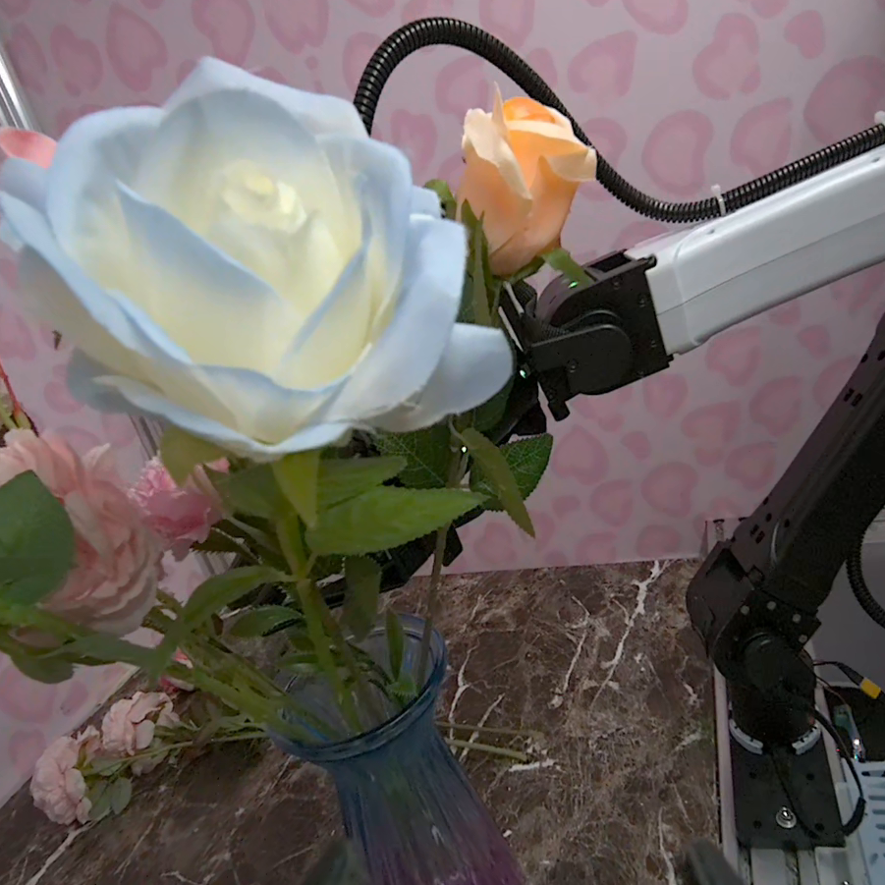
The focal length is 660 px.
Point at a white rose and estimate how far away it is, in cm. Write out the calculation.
Location: (237, 251)
Edge pixels: (167, 103), (330, 443)
Apparent size = √((330 - 167)² + (443 - 103)²) = 377 px
Physical size ≈ 6.3 cm
Distance = focal length · physical size / apparent size = 660 · 6.3 / 377 = 11.0 cm
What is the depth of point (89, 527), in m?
0.21
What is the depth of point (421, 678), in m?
0.35
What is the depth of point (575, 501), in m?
0.85
